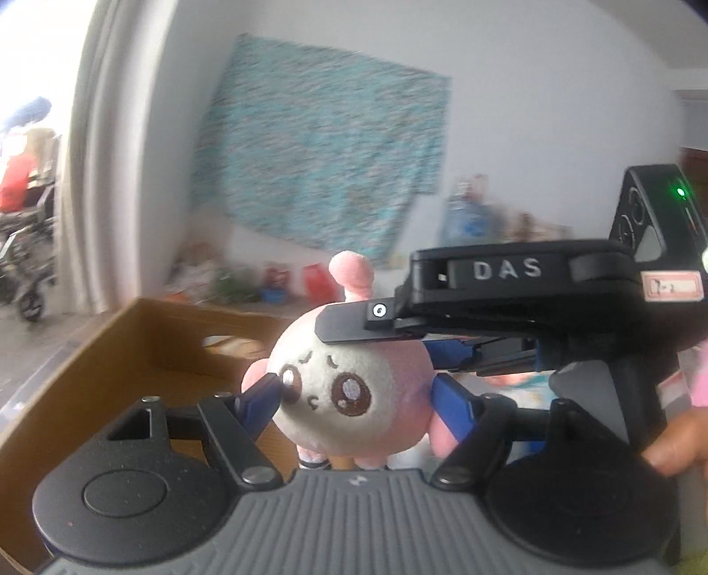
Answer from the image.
**What distance is point (122, 255) from the camera at?
A. 10 ft
B. 5 ft**
B.

**Tell me the distance from the camera to point (177, 262).
A. 3 ft
B. 6 ft**
B.

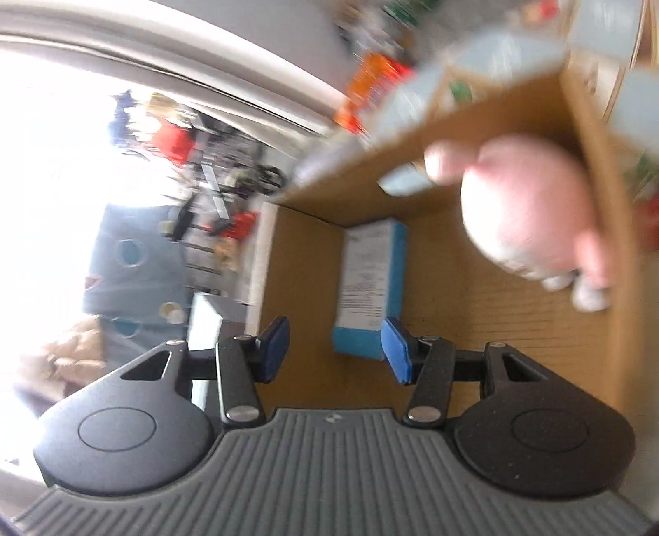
**What distance is point (136, 309) from the camera at?
A. 9 ft
B. 6 ft**
B.

**Tell me the distance from the camera to point (98, 255).
A. 14 ft
B. 4 ft
C. 9 ft
D. 6 ft**
D.

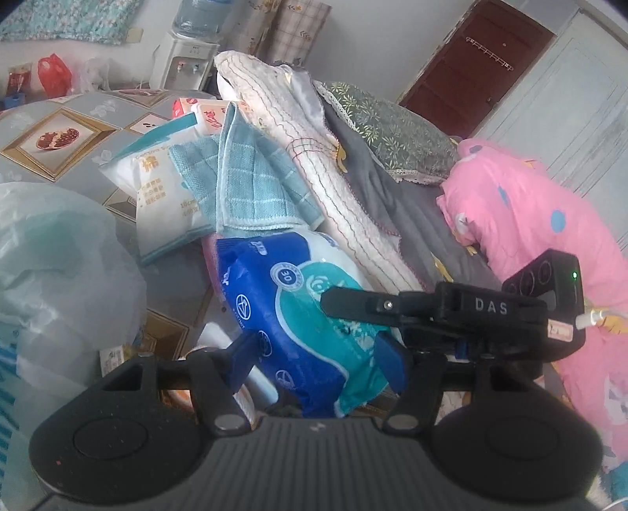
**What distance is point (546, 113) from the camera at?
A. 5 ft
B. 3 ft
C. 8 ft**
A.

**Tell me the distance from the camera to point (515, 98).
A. 10 ft
B. 5 ft
C. 3 ft
D. 2 ft**
B.

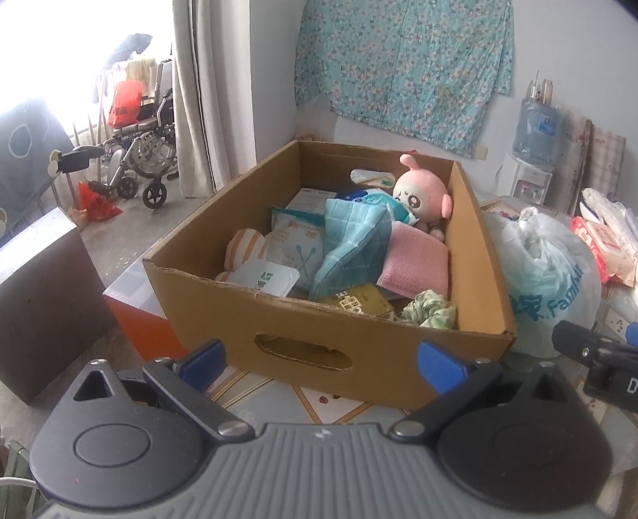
**What distance is point (238, 51) from the camera at?
A. 4 ft
B. 2 ft**
A.

**Tell me the distance from the camera to point (264, 70).
A. 3 ft
B. 12 ft
C. 7 ft
D. 5 ft**
D.

